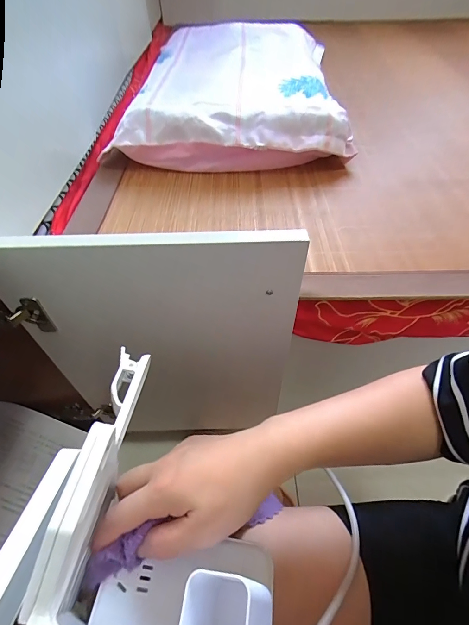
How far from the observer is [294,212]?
49.2 centimetres

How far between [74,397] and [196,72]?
2.265ft

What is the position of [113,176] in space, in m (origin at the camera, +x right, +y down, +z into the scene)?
(-0.203, -0.227, 0.546)

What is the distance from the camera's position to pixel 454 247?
0.431 m

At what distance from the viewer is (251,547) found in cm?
26.3

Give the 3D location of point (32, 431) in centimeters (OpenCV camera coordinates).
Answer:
(-34.5, 20.3, 55.8)

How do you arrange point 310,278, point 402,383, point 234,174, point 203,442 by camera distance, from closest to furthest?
1. point 203,442
2. point 402,383
3. point 310,278
4. point 234,174

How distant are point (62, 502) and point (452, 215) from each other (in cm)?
55.0

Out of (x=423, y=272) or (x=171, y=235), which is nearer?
(x=171, y=235)

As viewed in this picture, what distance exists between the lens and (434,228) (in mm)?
461

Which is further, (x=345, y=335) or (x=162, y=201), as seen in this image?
(x=162, y=201)

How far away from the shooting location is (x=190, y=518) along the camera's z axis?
0.734 ft

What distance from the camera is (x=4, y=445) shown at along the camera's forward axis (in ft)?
1.822

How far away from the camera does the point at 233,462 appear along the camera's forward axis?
0.241 meters

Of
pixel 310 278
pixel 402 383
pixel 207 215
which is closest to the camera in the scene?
pixel 402 383

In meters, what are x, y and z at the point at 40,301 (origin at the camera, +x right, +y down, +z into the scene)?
(-0.215, -0.012, 0.362)

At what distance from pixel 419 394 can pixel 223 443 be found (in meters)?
0.174

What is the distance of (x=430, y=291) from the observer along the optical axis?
395 mm

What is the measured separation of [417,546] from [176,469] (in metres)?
0.281

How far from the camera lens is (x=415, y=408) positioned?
10.86 inches

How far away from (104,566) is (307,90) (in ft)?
2.232

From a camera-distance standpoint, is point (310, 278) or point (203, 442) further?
point (310, 278)
